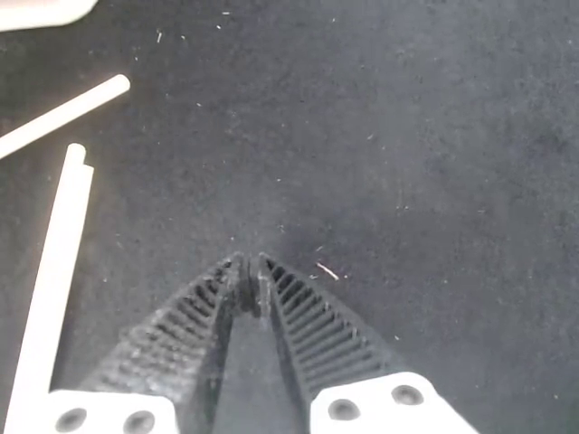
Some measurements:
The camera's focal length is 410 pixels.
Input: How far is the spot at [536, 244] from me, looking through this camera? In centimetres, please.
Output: 14.3
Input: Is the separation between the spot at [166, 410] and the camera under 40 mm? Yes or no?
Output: no
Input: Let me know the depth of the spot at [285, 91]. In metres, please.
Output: 0.150
